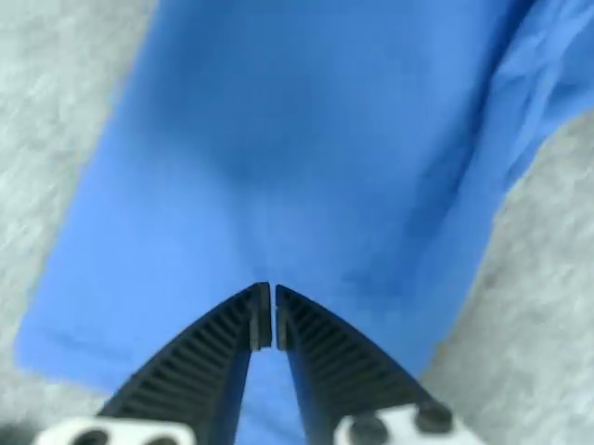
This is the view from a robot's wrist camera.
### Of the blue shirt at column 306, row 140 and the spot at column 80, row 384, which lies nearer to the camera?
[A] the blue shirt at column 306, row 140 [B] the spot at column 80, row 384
[A]

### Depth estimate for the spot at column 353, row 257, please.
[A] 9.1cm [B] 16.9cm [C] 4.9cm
[B]

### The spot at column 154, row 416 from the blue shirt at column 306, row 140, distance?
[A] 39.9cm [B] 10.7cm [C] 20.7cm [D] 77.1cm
[B]

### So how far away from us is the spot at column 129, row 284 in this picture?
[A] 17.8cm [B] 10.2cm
[A]

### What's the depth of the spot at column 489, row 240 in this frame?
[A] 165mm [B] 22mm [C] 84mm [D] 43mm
[A]

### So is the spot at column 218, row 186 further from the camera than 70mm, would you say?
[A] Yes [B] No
[A]

